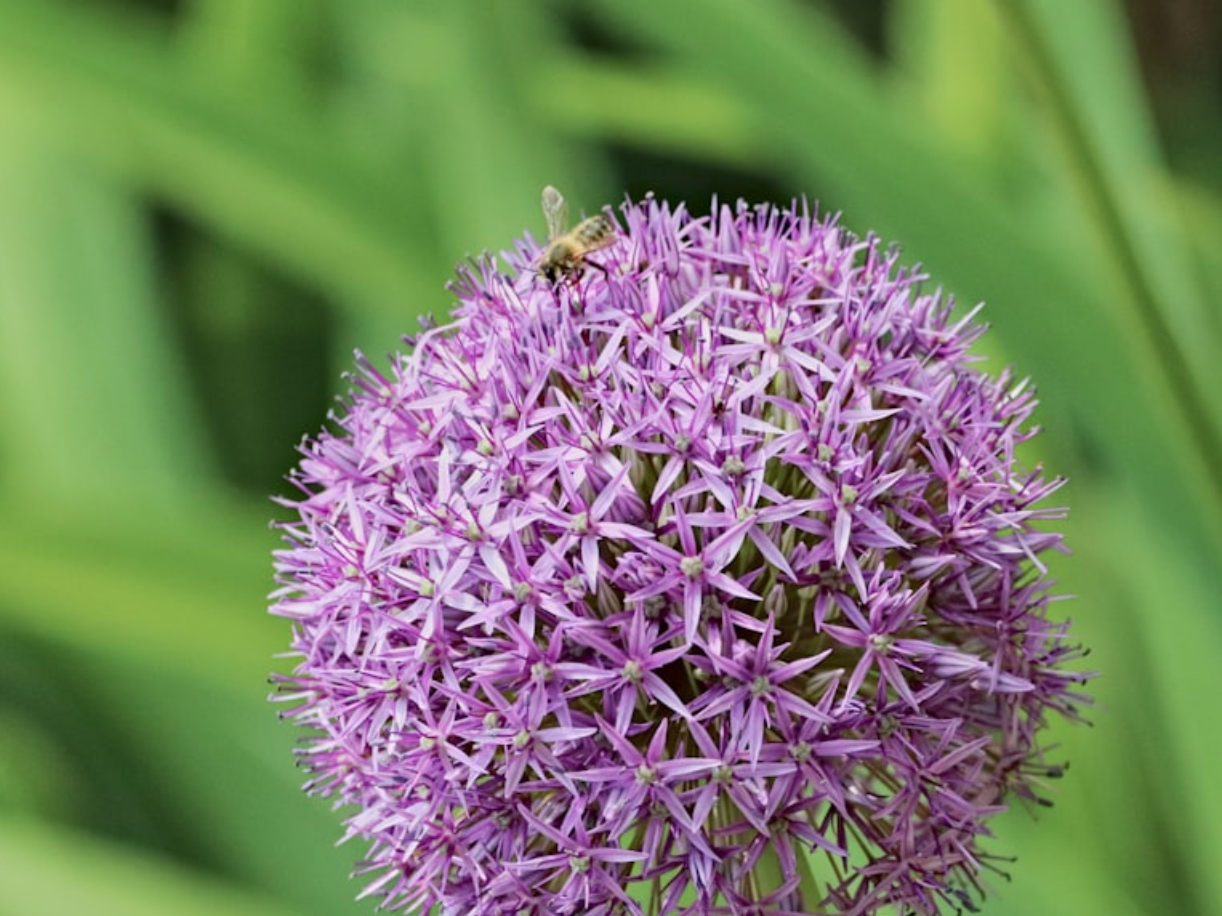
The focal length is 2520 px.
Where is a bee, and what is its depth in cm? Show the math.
Pixel: (570, 241)
Endpoints: (559, 191), (567, 277)
Apparent span = √((567 - 559)² + (277 - 191)²) = 86 px
Physical span ≈ 1.1 cm
Depth = focal length · physical span / apparent span = 2520 · 1.1 / 86 = 32.2 cm
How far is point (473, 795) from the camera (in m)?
0.29
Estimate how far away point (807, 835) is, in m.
0.29
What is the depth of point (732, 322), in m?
0.31
